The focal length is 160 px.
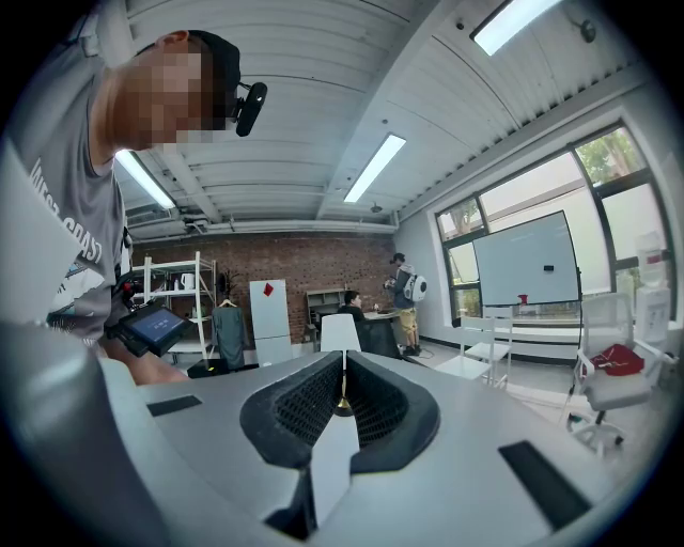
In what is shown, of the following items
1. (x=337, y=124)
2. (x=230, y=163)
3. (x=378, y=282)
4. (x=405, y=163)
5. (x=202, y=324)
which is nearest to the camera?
(x=337, y=124)

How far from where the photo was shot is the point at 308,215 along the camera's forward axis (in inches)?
125.23

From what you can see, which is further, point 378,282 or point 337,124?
point 378,282

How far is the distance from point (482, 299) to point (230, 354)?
11.655 feet

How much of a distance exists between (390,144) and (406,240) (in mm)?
2453

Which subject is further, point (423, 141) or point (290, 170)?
point (290, 170)

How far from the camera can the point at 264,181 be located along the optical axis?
1957mm

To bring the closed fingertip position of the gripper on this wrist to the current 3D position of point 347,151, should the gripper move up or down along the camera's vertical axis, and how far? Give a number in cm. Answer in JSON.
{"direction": "up", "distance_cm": 132.2}

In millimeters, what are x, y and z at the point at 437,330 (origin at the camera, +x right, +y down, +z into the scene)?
(1766, 1110, 2725)

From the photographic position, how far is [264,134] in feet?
4.066

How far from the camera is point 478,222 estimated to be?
2.141m

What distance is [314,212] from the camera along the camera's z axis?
10.126 feet

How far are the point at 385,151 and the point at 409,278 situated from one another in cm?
184.5

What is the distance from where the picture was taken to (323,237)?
10.586 feet

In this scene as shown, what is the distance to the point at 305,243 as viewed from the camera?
3091mm

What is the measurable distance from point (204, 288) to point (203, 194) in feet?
5.028

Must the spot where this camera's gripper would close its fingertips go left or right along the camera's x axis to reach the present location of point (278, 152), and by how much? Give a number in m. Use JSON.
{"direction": "left", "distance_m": 0.751}

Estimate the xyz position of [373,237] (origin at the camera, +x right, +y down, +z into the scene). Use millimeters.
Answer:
(661, -792, 3612)

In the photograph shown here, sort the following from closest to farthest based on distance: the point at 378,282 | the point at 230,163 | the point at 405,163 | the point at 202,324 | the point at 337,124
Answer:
the point at 337,124 < the point at 230,163 < the point at 405,163 < the point at 202,324 < the point at 378,282

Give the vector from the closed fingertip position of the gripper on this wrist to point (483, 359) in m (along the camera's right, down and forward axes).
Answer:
(1.443, 0.850, 1.132)

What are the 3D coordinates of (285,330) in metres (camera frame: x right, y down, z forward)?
(-0.857, 0.854, 2.208)

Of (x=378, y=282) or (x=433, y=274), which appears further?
(x=378, y=282)

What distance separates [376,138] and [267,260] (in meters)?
2.560

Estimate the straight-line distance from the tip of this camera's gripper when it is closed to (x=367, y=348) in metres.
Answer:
1.225

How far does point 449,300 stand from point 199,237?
4.846m

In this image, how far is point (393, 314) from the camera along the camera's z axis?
2.827 m

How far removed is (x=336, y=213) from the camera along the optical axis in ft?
10.621
